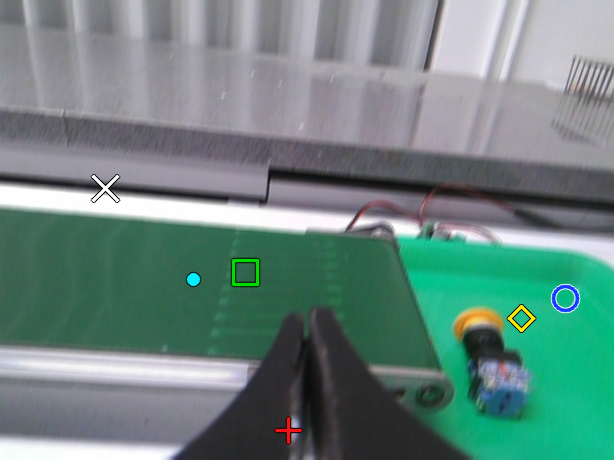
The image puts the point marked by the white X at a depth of 563 mm.
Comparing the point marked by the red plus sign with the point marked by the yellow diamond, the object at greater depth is the point marked by the yellow diamond.
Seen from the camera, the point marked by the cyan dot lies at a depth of 318 mm.
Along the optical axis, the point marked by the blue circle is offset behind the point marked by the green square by 125 mm.
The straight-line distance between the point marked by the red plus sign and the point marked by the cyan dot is 262 mm.
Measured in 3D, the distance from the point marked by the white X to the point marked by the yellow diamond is 472 mm.
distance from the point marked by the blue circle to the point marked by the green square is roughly 318 mm
